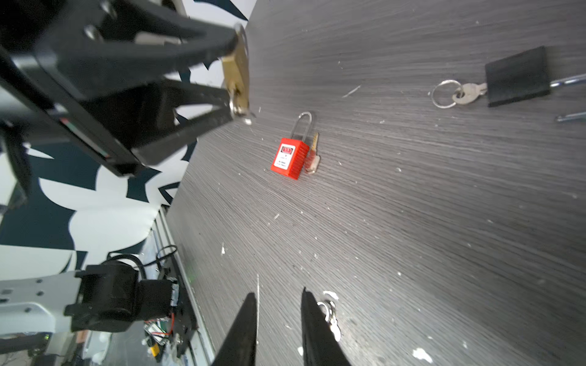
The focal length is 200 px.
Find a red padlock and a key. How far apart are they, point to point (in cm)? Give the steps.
Red padlock: at (290, 159), depth ≈ 26.3 cm
Key: at (467, 94), depth ≈ 16.2 cm
Difference across the image ≈ 14.0 cm
Depth difference = 26.3 - 16.2 = 10.1 cm
Distance = √(difference across the image² + depth difference²) = √(14.0² + 10.1²) = 17.3 cm
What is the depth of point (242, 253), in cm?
31.0
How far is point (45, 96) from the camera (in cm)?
9.6
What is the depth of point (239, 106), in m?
0.134
